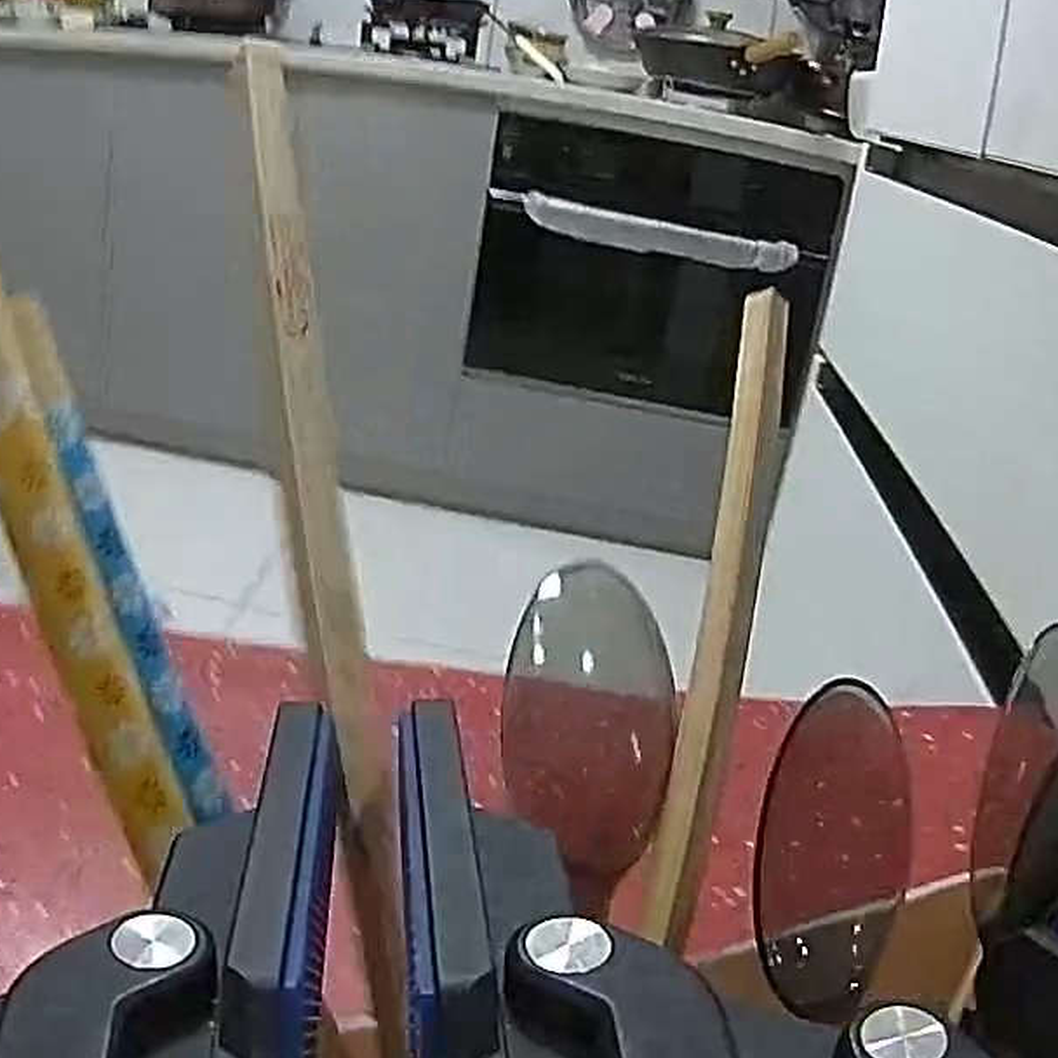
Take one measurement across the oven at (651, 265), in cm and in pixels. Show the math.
Real span ≈ 45.4 cm
Opposite edges: (625, 401), (677, 138)
Apparent span = √((677 - 625)² + (401 - 138)²) = 268 px
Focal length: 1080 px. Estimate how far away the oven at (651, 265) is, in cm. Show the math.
Distance = focal length · real span / apparent span = 1080 · 45.4 / 268 = 183.0 cm
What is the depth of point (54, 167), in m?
1.883
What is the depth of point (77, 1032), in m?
0.066
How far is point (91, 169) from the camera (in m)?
1.870
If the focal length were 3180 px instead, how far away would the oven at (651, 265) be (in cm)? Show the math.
Distance = focal length · real span / apparent span = 3180 · 45.4 / 268 = 538.7 cm
